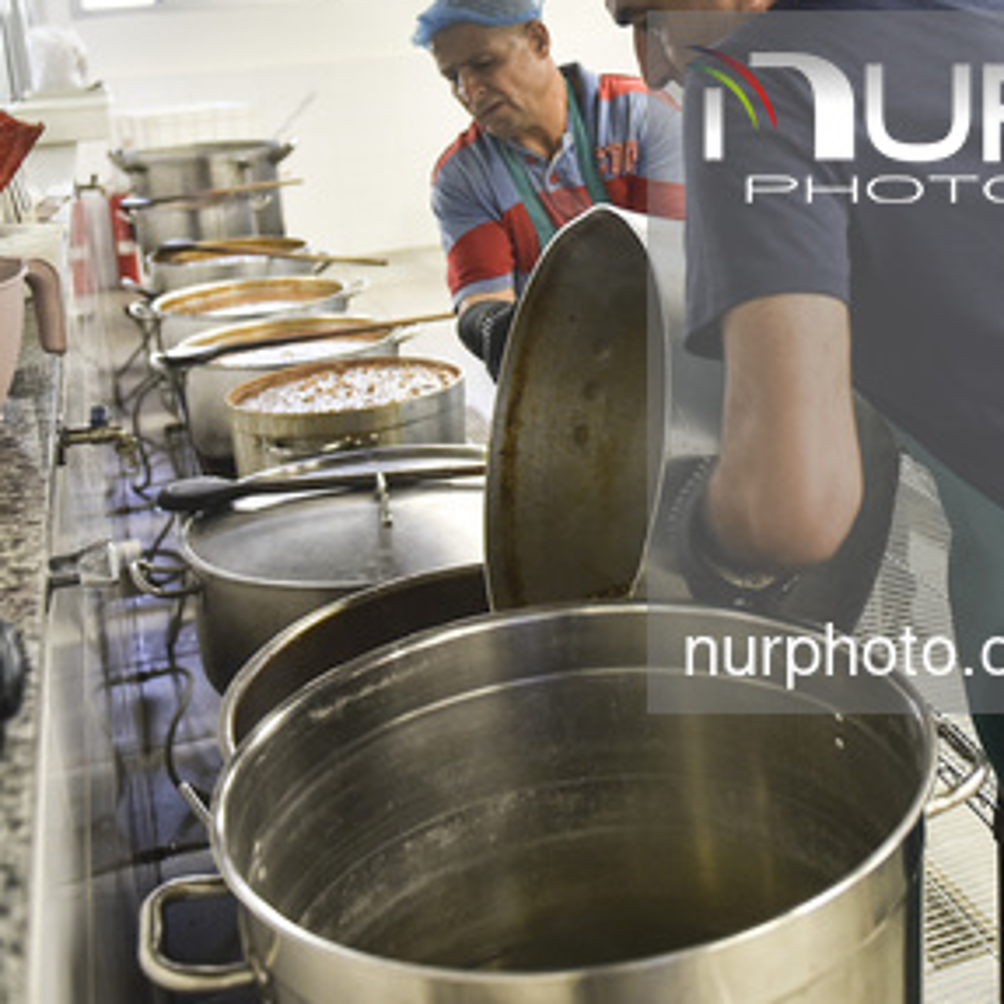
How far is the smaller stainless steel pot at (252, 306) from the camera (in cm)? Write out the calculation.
Opposite edges: (152, 330), (357, 287)
True size ≈ 37.5 cm
Size in pixels = √((357 − 152)² + (330 − 287)²) = 209 px
Focal length ≈ 1460 px
Distance from the camera = focal length × true size ÷ size in pixels = 1460 × 37.5 ÷ 209 = 262.0 cm
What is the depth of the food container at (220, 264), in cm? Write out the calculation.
Opposite edges: (144, 277), (317, 254)
True size ≈ 34.6 cm
Size in pixels = √((317 − 144)² + (277 − 254)²) = 175 px
Distance from the camera = focal length × true size ÷ size in pixels = 1460 × 34.6 ÷ 175 = 288.7 cm
